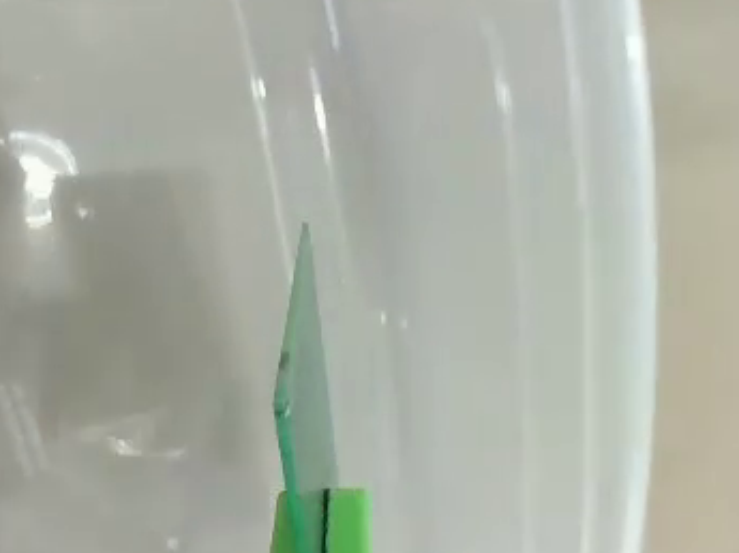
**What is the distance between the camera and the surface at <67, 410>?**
roughly 214 mm

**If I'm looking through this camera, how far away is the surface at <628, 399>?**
roughly 189 mm

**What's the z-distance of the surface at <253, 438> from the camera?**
roughly 248 mm

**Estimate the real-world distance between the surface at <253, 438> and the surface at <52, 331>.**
roughly 77 mm

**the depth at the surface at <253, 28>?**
roughly 218 mm

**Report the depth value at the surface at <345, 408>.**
roughly 261 mm

